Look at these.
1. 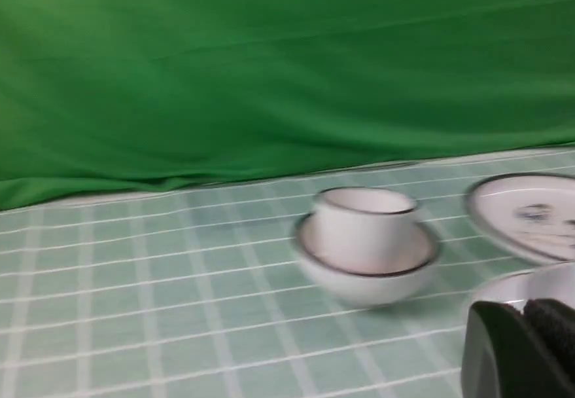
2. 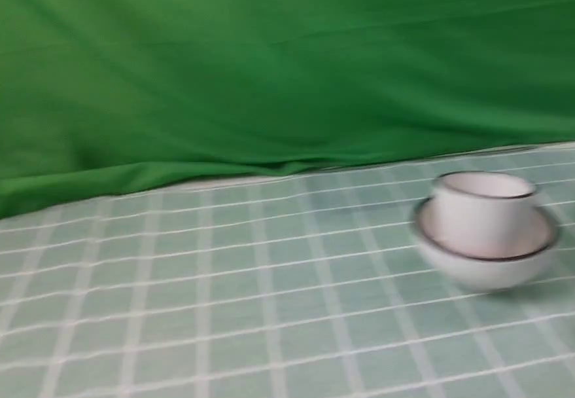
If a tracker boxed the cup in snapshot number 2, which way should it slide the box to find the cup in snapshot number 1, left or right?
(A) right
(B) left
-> B
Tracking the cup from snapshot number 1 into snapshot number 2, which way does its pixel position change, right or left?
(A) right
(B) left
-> A
